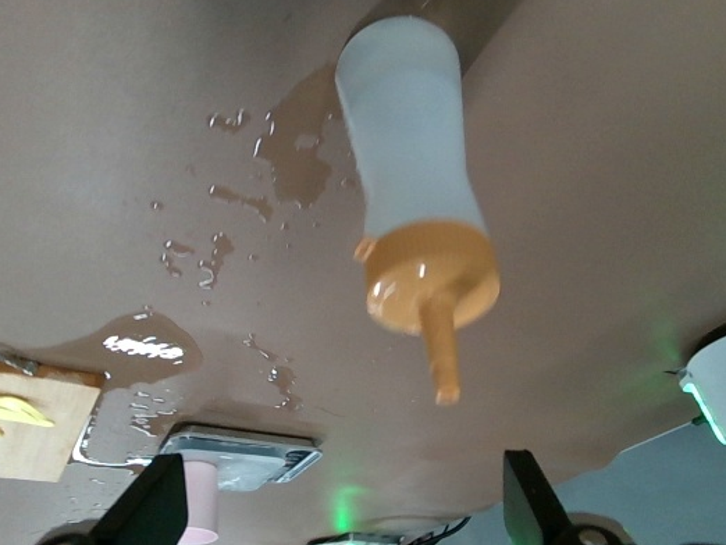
Is the spot at pixel (579, 214) set back farther from the camera than the spot at pixel (316, 515)? Write 1 for yes and 0 for no.
0

Depth to the spot at pixel (0, 364), please.
Around 0.525 meters.

If I drew a straight line from the spot at pixel (0, 364) to the spot at pixel (506, 235), how long would it be?
roughly 0.487 meters

Figure out whether the spot at pixel (213, 56) or the spot at pixel (506, 235) is nearer the camera.
The spot at pixel (213, 56) is nearer the lens.

Camera-wise, the spot at pixel (427, 118) or the spot at pixel (134, 541), which is closer?
The closer one is the spot at pixel (134, 541).

Work out how far the spot at pixel (213, 56) is from the spot at pixel (427, 118).
They're about 0.132 meters apart.

